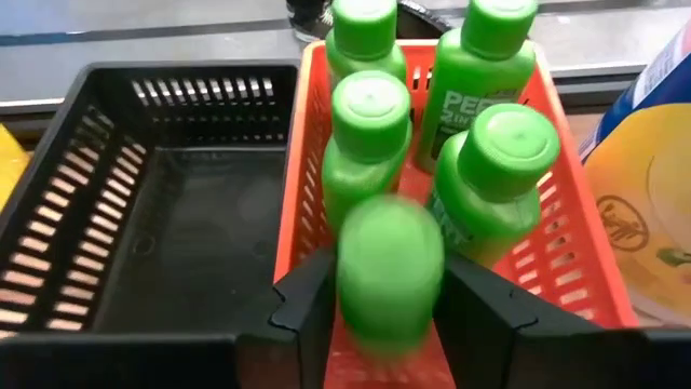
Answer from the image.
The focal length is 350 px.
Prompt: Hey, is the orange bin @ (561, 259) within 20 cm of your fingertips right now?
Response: Yes

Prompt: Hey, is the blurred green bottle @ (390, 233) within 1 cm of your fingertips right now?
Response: No

